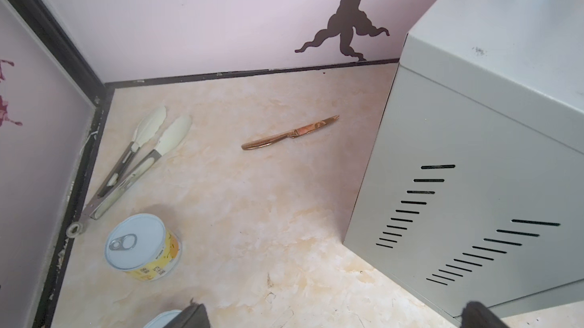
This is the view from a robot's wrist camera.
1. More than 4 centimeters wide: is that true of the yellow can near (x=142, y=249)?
Yes
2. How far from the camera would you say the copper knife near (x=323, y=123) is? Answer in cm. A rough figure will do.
Looks like 58 centimeters.
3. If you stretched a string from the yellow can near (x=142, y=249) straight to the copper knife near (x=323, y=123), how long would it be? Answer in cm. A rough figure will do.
About 37 centimeters, straight-line.
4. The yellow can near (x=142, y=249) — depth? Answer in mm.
Its depth is about 361 millimeters.
